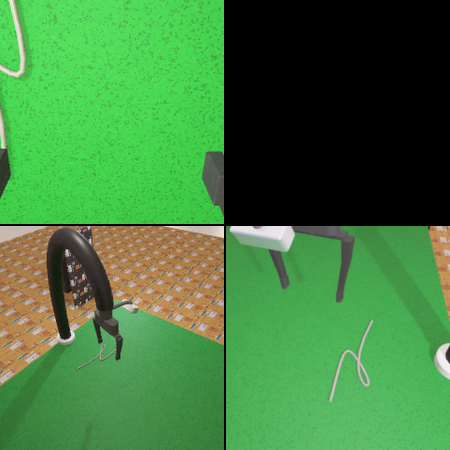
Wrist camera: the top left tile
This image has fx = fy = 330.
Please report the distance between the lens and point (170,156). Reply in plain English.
Point (170,156) has a depth from the camera of 329 mm.

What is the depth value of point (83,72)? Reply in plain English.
The depth of point (83,72) is 293 mm.

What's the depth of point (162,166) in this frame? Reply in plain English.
From the lens, point (162,166) is about 334 mm away.

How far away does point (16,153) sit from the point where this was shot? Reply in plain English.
The image puts point (16,153) at a depth of 327 mm.

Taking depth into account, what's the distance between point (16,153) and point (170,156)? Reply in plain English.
From point (16,153) to point (170,156) it is 156 mm.

